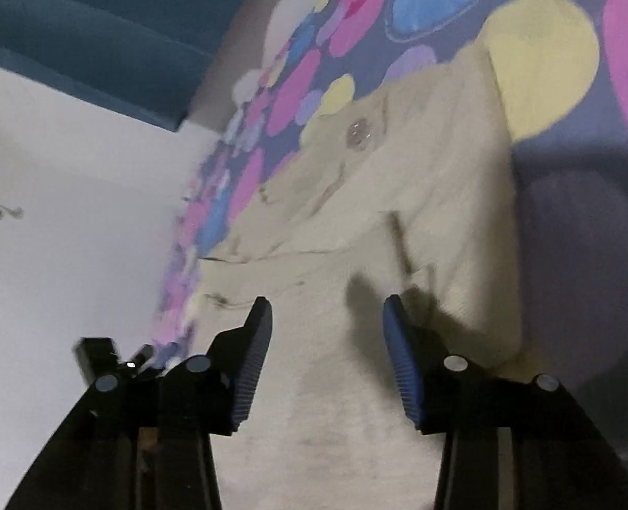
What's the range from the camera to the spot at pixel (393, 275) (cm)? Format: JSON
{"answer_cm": 14.8}
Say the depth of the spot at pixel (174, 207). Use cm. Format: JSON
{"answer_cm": 137.5}
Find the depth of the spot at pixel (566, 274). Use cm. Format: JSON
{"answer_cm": 8.5}
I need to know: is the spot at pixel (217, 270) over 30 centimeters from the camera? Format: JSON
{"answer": true}
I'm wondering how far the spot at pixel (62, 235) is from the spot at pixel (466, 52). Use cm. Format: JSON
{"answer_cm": 149.7}
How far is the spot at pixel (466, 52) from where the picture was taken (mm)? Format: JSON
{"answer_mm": 155}
